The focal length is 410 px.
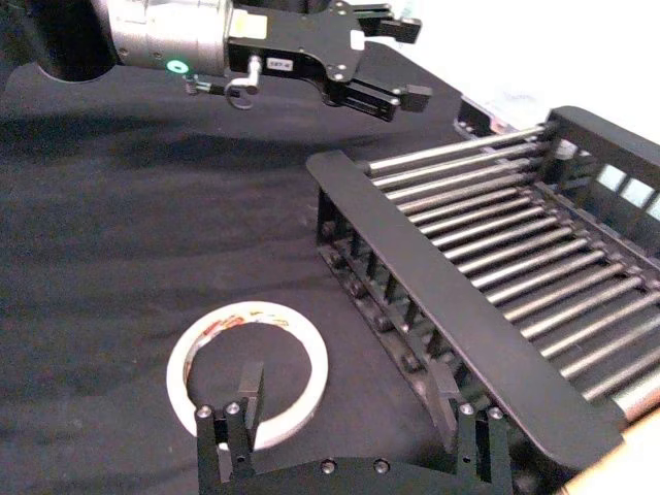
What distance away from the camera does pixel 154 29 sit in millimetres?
276

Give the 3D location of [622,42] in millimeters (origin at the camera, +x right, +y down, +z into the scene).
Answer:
(284, -207, 394)

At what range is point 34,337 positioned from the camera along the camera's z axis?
25.1 centimetres

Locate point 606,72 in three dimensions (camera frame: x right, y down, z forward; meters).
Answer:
(0.283, -0.187, 0.414)

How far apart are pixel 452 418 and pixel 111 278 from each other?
0.816 ft

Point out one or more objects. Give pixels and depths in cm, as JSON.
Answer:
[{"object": "white tape", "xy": [248, 309], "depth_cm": 26.5}, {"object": "black box", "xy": [464, 340], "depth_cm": 16.8}]

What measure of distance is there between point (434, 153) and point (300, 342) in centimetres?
17.2

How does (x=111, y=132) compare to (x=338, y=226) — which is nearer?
(x=338, y=226)

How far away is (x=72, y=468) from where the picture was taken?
199 mm

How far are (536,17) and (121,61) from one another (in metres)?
0.46

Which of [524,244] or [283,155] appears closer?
[524,244]

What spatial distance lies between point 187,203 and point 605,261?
35.9cm

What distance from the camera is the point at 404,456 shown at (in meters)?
0.21

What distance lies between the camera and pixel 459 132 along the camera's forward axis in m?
0.50

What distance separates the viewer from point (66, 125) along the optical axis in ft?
1.47

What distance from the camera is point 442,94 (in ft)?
1.95

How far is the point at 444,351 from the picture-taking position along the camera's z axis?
0.783 feet

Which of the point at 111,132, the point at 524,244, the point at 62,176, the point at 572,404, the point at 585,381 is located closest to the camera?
the point at 572,404
